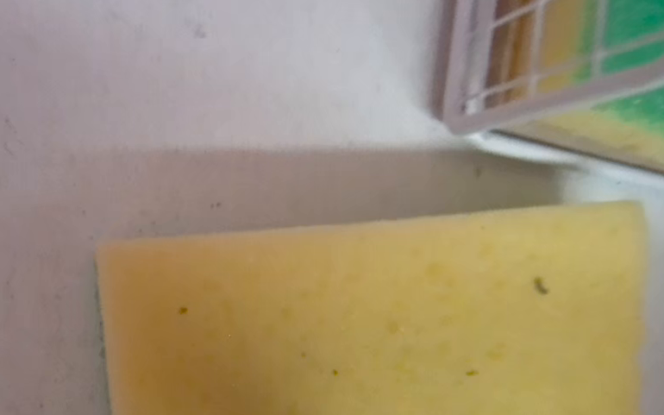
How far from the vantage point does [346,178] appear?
13.2 cm

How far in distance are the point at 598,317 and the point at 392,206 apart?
0.050 meters

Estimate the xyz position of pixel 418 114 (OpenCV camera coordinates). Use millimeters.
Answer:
(17, -18, 141)

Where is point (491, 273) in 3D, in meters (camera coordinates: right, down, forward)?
(0.031, 0.014, 0.128)

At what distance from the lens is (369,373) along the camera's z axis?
11.3 centimetres

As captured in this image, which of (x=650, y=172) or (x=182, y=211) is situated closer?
(x=182, y=211)

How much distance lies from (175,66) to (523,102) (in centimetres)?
6.6

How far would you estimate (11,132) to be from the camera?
0.101 meters

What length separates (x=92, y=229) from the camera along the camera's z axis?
0.106 m

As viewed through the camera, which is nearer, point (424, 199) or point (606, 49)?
point (606, 49)

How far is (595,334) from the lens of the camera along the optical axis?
0.459 feet

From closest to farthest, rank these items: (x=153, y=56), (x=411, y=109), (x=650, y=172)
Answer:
(x=153, y=56)
(x=411, y=109)
(x=650, y=172)

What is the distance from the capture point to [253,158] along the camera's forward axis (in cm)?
12.3

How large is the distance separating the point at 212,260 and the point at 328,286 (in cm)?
2.3

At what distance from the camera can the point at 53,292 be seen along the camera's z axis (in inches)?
4.02

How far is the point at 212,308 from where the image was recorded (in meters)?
0.098

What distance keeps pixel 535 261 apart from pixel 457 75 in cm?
4.1

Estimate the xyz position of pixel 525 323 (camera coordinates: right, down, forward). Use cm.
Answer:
(3.9, 2.4, 13.1)

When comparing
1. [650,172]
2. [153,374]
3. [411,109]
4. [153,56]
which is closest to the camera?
[153,374]

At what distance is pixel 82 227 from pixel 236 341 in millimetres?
37

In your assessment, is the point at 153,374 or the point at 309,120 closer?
the point at 153,374

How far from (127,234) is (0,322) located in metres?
0.029

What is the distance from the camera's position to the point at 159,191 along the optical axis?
113 millimetres
